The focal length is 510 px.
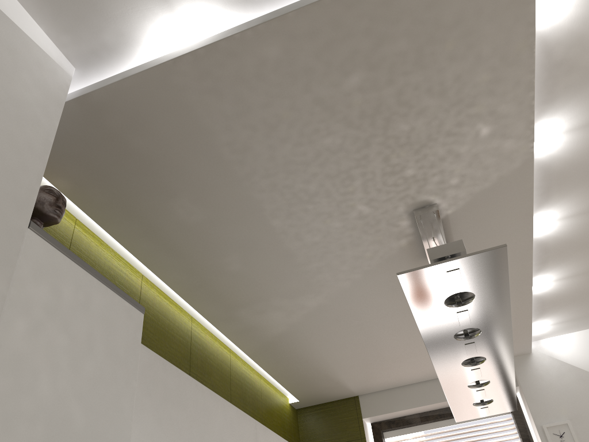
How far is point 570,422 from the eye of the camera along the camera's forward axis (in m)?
3.55

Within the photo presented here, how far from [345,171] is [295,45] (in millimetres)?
646

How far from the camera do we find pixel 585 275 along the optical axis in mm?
3221

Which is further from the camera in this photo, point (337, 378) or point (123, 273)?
point (337, 378)

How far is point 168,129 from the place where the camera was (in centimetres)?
189

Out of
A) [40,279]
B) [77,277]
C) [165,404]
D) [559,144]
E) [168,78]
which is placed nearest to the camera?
[40,279]

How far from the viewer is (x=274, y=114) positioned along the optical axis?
6.17ft

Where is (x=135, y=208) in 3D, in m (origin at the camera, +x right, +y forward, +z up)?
(-0.69, 2.21, 0.06)

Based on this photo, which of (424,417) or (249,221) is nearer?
(249,221)

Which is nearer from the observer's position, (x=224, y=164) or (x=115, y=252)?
(x=224, y=164)

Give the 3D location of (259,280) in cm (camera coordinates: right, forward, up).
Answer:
(-19, 275, -32)

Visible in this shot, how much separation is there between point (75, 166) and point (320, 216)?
1069 millimetres

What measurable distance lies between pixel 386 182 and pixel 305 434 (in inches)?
112

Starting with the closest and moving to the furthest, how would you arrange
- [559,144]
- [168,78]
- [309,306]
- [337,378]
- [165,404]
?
[168,78] → [165,404] → [559,144] → [309,306] → [337,378]

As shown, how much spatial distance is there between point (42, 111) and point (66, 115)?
0.29 m

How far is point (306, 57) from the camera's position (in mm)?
1707

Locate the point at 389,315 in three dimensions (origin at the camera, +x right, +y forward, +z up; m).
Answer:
(0.60, 3.21, -0.60)

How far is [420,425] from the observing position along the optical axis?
164 inches

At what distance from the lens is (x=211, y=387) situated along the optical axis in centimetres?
305

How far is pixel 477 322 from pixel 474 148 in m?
0.73

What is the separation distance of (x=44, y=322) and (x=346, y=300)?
6.50 feet

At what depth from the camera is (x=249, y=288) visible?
281cm

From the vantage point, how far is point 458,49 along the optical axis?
1.74 metres
